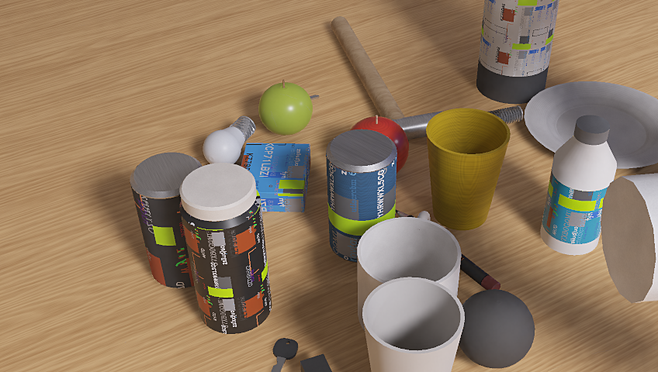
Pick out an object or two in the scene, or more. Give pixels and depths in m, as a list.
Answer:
- bulb [228, 141]: 0.902 m
- jar [226, 246]: 0.657 m

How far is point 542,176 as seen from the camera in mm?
897

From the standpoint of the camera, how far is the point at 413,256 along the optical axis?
2.484ft

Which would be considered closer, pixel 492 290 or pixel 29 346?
pixel 492 290

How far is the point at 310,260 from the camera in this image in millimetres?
804

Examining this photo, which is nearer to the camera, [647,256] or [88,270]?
[647,256]

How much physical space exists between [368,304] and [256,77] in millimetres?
542

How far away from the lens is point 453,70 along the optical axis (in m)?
1.081

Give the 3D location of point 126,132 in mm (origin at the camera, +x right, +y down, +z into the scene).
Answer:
(-249, -67, 989)

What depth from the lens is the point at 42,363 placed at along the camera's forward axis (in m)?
0.712

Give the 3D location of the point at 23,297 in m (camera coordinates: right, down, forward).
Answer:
(-0.295, 0.108, 0.776)

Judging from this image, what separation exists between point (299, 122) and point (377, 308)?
36.9 cm

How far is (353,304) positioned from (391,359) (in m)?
0.176

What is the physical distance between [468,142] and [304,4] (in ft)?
1.671

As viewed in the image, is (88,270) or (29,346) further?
(88,270)

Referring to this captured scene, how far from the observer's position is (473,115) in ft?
2.685

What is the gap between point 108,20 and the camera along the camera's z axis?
1.224 m

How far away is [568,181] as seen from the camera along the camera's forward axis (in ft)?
2.457
